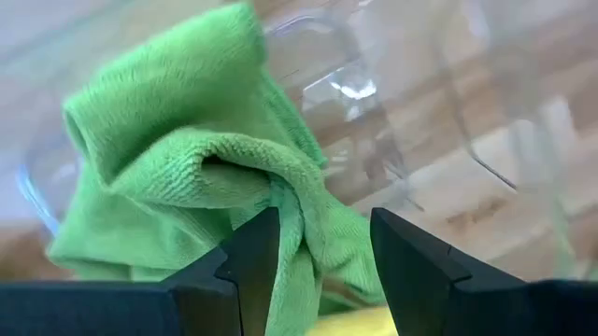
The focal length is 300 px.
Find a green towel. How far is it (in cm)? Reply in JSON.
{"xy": [193, 140], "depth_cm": 10.6}
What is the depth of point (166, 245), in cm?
16.1
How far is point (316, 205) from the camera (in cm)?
13.3
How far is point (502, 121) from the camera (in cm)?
20.0
